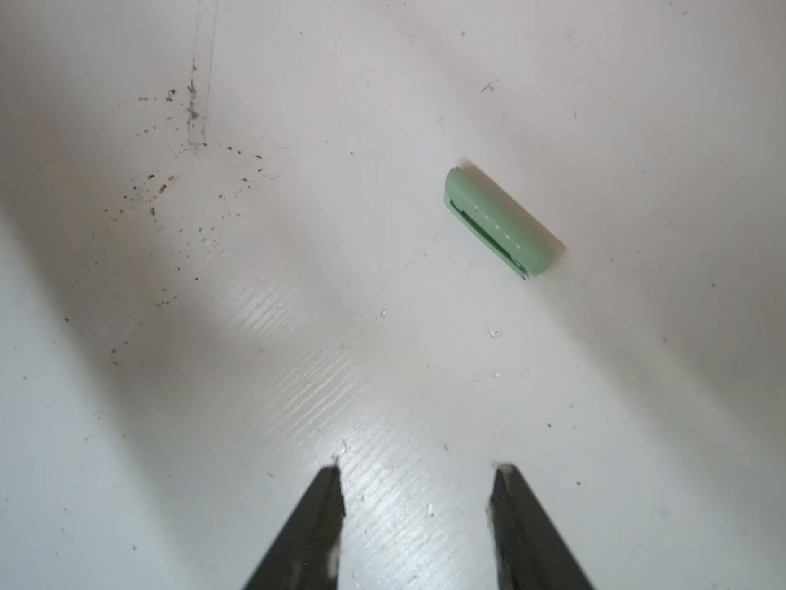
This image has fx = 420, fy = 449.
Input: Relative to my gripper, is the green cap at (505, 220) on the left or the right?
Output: right
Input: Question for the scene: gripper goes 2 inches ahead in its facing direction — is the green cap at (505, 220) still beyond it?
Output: yes
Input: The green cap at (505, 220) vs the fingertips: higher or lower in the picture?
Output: higher
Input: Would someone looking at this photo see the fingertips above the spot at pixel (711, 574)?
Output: yes
